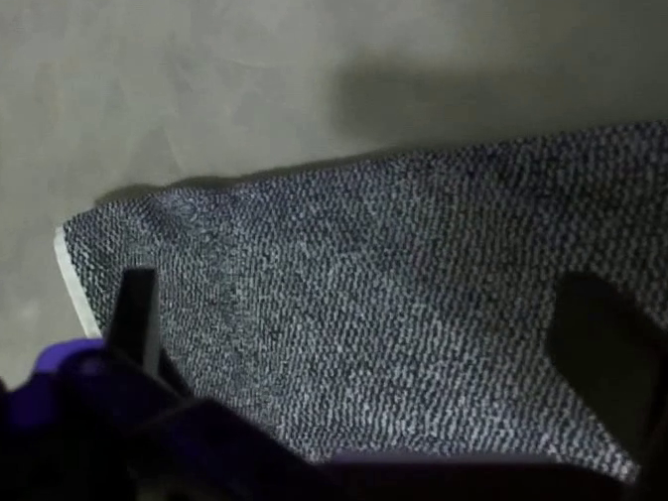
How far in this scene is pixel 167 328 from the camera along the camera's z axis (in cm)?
40.3

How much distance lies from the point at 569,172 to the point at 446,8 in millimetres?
84

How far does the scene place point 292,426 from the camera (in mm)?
352

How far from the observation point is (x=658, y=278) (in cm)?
23.0

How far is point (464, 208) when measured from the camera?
27.8cm

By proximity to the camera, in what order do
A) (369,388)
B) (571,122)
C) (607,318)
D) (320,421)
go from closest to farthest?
1. (607,318)
2. (571,122)
3. (369,388)
4. (320,421)

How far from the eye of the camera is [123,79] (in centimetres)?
40.7

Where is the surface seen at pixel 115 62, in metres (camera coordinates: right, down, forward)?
(-0.127, -0.111, 0.408)

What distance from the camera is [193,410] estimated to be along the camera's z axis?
3.80 inches

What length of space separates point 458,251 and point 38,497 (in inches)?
7.58

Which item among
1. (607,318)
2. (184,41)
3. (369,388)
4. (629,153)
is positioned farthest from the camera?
(184,41)

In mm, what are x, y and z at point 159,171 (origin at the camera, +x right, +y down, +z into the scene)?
(-98, -45, 398)

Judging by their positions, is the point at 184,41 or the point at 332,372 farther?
the point at 184,41

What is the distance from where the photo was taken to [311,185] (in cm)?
33.3

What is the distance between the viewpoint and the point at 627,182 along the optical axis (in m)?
0.240

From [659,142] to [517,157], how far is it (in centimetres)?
4.7

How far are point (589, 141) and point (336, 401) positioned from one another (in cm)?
14.8

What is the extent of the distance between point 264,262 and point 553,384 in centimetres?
15.2

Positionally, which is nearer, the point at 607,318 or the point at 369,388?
the point at 607,318

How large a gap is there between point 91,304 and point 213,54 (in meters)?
0.172

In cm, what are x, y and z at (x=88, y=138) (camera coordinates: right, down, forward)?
(-15.2, -6.9, 43.2)

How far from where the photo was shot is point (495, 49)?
0.280 metres

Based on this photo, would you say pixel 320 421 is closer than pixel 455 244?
No
